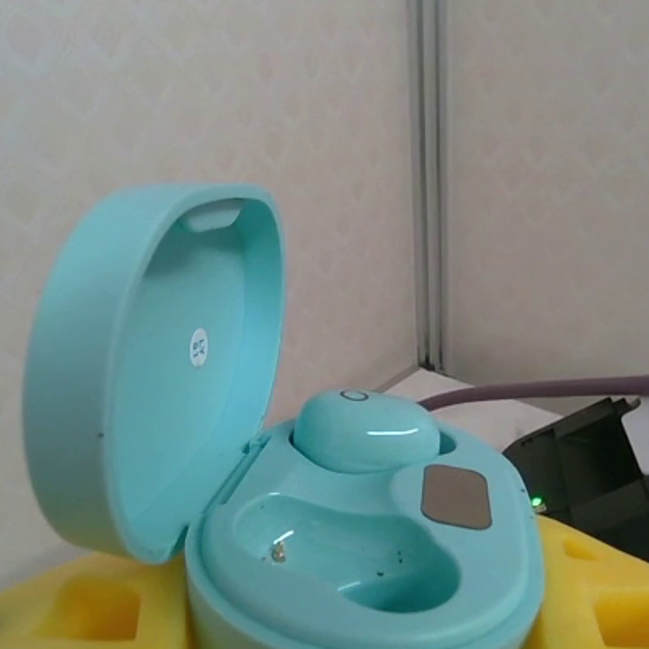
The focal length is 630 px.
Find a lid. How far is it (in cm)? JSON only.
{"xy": [155, 347], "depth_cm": 7.9}
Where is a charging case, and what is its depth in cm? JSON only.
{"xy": [297, 582], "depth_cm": 6.6}
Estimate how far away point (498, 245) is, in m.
0.816
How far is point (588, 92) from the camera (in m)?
0.669
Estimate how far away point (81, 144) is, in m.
0.487
